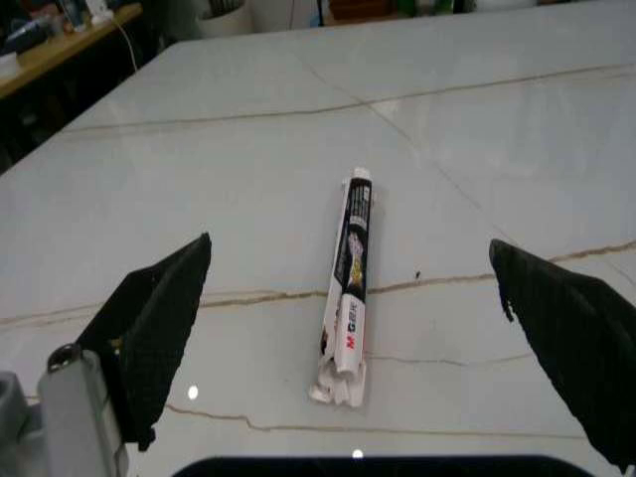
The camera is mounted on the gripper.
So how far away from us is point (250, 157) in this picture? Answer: 0.476 m
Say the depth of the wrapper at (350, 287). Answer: 0.264 m
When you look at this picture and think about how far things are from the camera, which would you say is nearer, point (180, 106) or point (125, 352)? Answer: point (125, 352)
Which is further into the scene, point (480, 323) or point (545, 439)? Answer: point (480, 323)
